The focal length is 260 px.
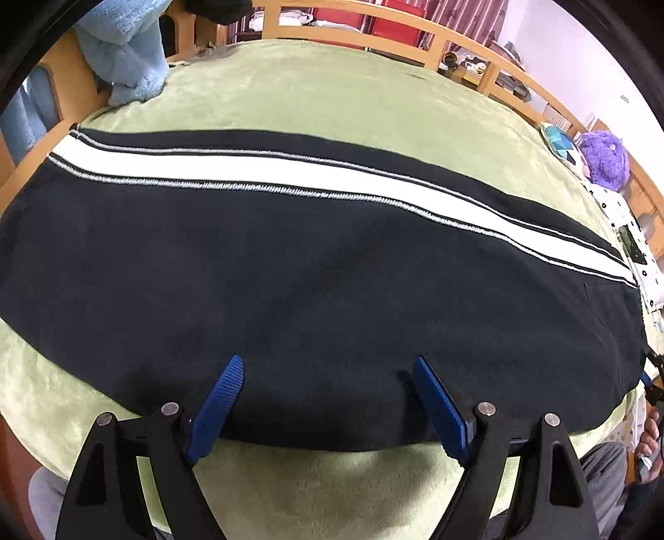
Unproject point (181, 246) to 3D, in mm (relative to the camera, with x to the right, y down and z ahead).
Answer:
(-90, -26, 137)

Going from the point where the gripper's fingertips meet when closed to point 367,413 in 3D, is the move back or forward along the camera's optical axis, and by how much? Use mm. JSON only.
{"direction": "back", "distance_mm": 24}

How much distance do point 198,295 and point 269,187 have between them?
0.09 meters

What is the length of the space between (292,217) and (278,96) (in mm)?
306

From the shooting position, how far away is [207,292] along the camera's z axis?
0.13 metres

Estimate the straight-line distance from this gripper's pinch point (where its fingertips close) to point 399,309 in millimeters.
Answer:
45

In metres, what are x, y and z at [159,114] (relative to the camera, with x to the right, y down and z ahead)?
(-0.261, -0.270, 0.260)

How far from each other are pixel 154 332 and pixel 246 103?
34.3 cm

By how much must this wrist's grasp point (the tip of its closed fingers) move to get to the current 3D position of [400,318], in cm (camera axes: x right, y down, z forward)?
(3.9, -1.9, 0.0)

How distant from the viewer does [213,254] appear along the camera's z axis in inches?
5.39

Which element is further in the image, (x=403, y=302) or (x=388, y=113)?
(x=388, y=113)

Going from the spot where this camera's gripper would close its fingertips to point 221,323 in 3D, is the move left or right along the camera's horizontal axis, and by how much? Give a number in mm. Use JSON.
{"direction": "left", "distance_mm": 54}

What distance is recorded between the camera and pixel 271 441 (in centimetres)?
10.1

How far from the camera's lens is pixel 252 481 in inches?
3.63

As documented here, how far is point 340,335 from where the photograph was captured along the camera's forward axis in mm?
122

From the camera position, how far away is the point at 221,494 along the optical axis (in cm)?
8.5

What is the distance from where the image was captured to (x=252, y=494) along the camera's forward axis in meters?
0.09

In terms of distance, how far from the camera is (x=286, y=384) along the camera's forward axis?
0.11 m

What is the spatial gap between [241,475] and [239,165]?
199mm

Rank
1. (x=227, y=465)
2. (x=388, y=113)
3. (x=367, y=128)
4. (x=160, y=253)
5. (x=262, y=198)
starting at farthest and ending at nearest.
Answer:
(x=388, y=113) > (x=367, y=128) > (x=262, y=198) > (x=160, y=253) > (x=227, y=465)

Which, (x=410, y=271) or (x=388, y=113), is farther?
(x=388, y=113)

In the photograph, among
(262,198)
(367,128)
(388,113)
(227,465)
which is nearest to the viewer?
(227,465)

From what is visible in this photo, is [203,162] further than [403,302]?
Yes

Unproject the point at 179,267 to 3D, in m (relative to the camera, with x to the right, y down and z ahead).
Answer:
(-0.087, -0.012, 0.132)

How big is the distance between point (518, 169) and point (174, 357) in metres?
0.57

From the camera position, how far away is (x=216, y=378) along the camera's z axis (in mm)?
88

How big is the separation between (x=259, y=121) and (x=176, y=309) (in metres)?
0.26
